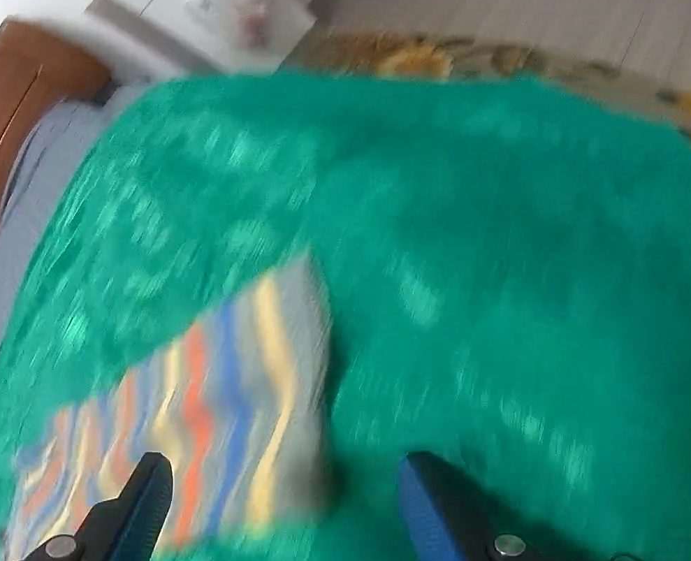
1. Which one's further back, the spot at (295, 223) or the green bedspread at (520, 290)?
the spot at (295, 223)
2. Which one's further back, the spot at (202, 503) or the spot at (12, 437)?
the spot at (12, 437)
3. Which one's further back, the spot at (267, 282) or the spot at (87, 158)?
the spot at (87, 158)
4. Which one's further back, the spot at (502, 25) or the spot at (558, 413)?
the spot at (502, 25)
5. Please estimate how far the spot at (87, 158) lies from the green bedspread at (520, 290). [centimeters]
95.6 cm
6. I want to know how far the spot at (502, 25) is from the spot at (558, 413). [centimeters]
118.4 cm
